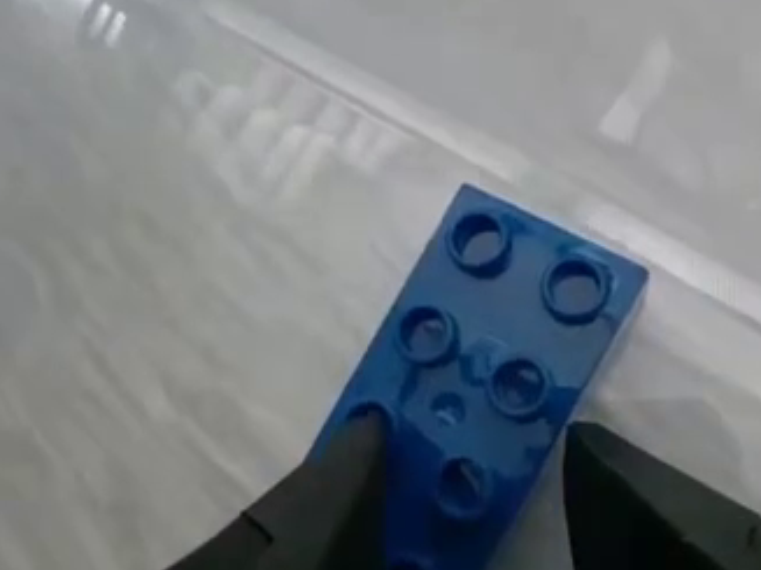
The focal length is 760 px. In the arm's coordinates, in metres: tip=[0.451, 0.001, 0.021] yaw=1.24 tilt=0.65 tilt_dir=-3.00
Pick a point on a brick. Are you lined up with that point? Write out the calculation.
Brick: pixel (487, 392)
Spot straight below the gripper: (479, 456)
Gap right in the picture: about 0.001 m
Gap up in the picture: about 0.009 m
Picture right, in the arm's axes = (cos(yaw), sin(yaw)) = (cos(1.24), sin(1.24)) = (0.325, 0.946)
Picture up, in the arm's axes = (-sin(yaw), cos(yaw)) = (-0.946, 0.325)
Move = gap right * picture right + gap up * picture up = 0.001 * (0.325, 0.946) + 0.009 * (-0.946, 0.325) = (-0.008, 0.004) m
New position = tip + move = (0.451, 0.001) + (-0.008, 0.004) = (0.443, 0.005) m
Length of the move = sqrt((-0.008)^2 + 0.004^2) = 0.009 m
Lined up (within 0.02 m)? 0.009 < 0.02, so yes
